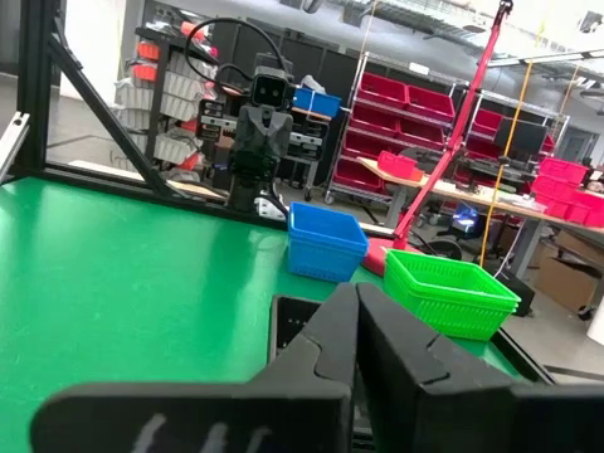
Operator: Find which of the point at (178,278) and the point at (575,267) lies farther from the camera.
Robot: the point at (575,267)
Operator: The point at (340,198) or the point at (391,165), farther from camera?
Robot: the point at (340,198)
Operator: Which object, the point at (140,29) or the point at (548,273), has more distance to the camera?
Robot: the point at (548,273)
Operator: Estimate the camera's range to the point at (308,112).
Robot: 4.20 meters
